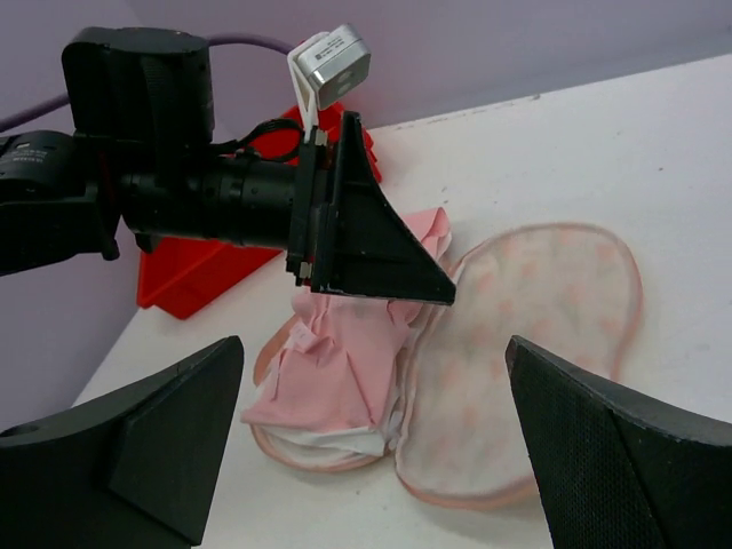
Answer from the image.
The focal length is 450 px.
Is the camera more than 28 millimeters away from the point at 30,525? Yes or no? yes
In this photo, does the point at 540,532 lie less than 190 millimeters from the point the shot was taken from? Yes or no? no
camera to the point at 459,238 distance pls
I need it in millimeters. 551 millimeters
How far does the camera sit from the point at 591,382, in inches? 4.0 inches
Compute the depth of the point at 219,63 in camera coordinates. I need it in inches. 35.0 inches
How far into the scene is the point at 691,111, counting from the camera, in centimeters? 49.9 centimeters
